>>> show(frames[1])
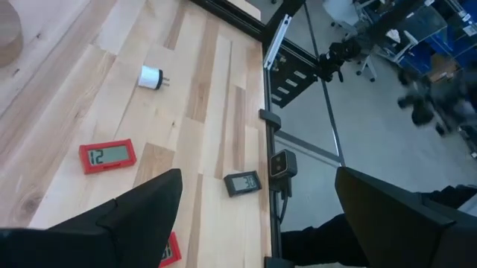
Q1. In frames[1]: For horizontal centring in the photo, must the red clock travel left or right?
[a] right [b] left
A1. a

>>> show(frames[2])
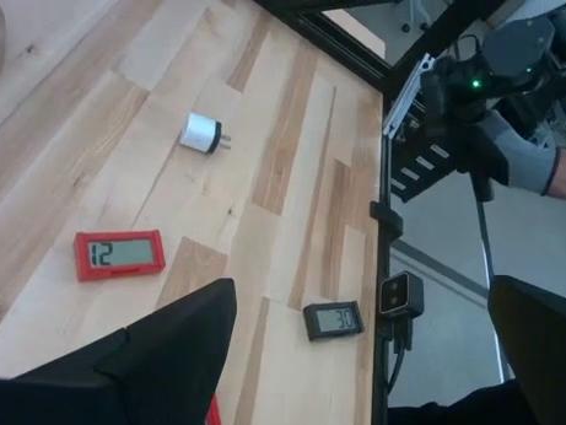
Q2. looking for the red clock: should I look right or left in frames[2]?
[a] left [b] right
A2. a

